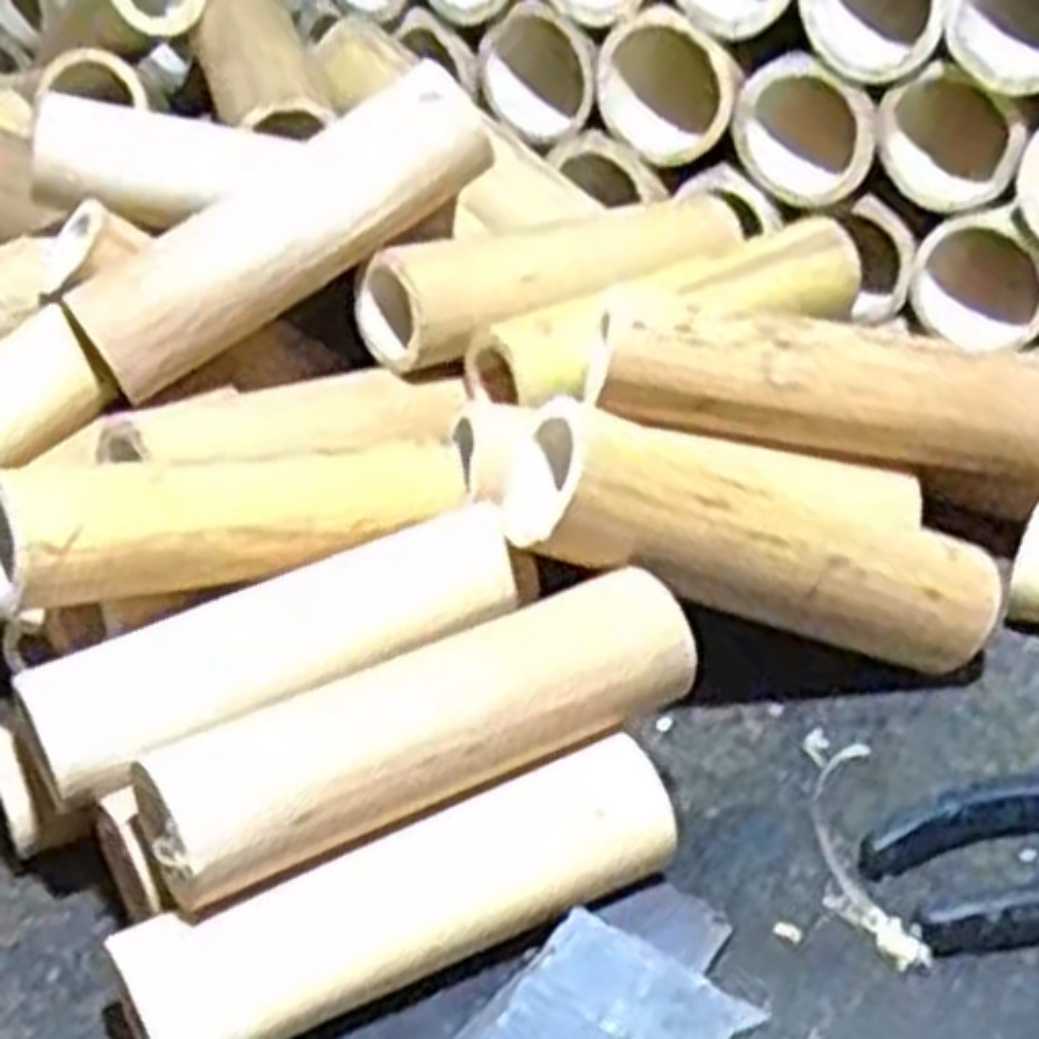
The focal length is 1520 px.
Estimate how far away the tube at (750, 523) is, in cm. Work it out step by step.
Edge pixels: (509, 463), (999, 618)
Real span: about 18.1 cm
Span in the image = sqrt((999 - 509)^2 + (618 - 463)^2) = 514 px
Distance from the camera = focal length * real span / span in the image = 1520 * 18.1 / 514 = 53.5 cm
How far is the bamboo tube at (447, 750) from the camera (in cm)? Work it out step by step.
Edge pixels: (147, 846), (683, 611)
Real span: about 18.4 cm
Span in the image = sqrt((683 - 147)^2 + (846 - 611)^2) = 585 px
Distance from the camera = focal length * real span / span in the image = 1520 * 18.4 / 585 = 47.8 cm
